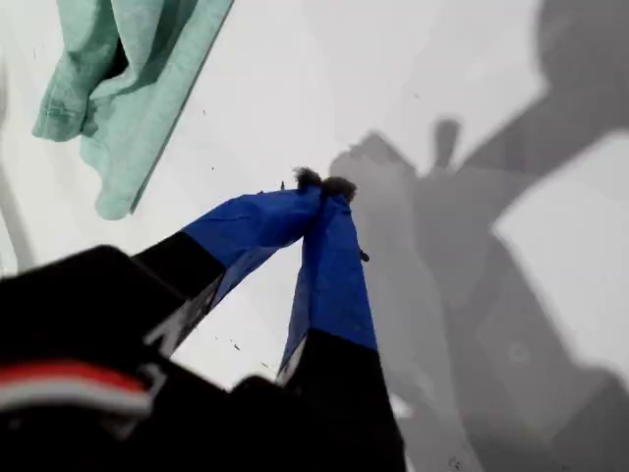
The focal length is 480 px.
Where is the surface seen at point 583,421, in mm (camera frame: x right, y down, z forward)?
(93, 63, 166)

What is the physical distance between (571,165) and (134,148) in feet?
0.720

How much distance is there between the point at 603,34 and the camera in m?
0.139

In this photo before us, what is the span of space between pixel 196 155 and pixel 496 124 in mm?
160

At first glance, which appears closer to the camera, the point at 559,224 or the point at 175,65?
the point at 559,224

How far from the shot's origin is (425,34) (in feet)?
0.562

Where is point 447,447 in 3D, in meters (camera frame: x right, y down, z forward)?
(0.056, 0.088, 0.201)

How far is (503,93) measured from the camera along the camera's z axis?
6.27 inches

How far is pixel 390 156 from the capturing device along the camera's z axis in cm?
19.0

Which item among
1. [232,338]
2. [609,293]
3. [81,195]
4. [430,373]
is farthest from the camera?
[81,195]

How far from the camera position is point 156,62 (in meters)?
0.248

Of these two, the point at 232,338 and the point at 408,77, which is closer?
the point at 408,77

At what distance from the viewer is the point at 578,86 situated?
14.6 centimetres

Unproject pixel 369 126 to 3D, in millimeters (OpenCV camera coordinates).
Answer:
(23, -44, 192)

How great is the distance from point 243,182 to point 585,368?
0.543ft

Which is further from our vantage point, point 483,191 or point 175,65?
point 175,65

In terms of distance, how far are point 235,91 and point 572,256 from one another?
0.534 feet

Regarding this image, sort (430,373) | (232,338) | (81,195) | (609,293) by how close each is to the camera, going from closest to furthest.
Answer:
(609,293)
(430,373)
(232,338)
(81,195)

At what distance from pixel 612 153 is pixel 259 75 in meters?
0.146

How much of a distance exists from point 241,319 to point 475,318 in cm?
12.8

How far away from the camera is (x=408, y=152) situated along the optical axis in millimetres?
184

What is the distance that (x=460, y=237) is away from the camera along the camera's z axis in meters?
0.180

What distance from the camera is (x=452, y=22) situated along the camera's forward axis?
0.165 meters
